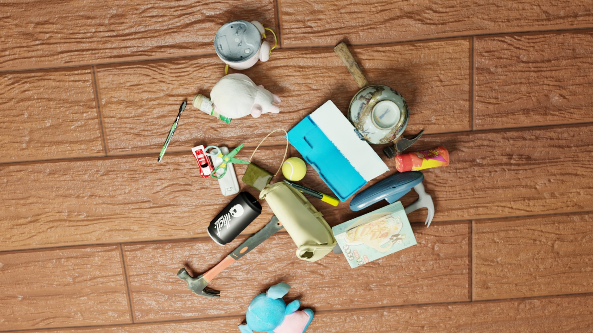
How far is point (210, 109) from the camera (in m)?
1.102
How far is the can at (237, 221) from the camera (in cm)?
115.7
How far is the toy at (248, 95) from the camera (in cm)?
108.1
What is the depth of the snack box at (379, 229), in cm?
113.9
